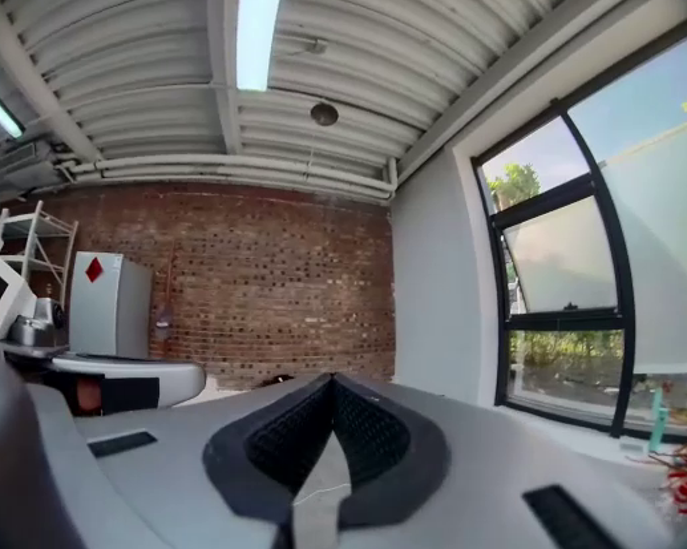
Along the viewing direction, how far away is the spot at (428, 109) (centimeters)? Answer in a sentence.

The spot at (428, 109) is at a depth of 145 cm.

Along the viewing direction, how far away is the spot at (227, 148) (centimeters)? Answer in a sentence.

The spot at (227, 148) is at a depth of 164 cm.

Along the viewing direction, how far away is the spot at (334, 327) (centimeters)? Answer in a sentence.

The spot at (334, 327) is at a depth of 206 cm.

Along the viewing direction, how far away is the spot at (431, 368) (centimeters)? Answer in a sentence.

The spot at (431, 368) is at a depth of 168 cm.

Along the viewing direction, how far away is the spot at (278, 271) (centimeters)? Answer in a sentence.

The spot at (278, 271) is at a depth of 198 cm.

Along the viewing direction, how far away is the spot at (250, 396) (centimeters)? Answer in a sentence.

The spot at (250, 396) is at a depth of 7 cm.

Give me the range from the camera to the spot at (378, 301). (Unit: centimeters) Answer in a sentence.

The camera sees the spot at (378, 301) at a depth of 228 cm.

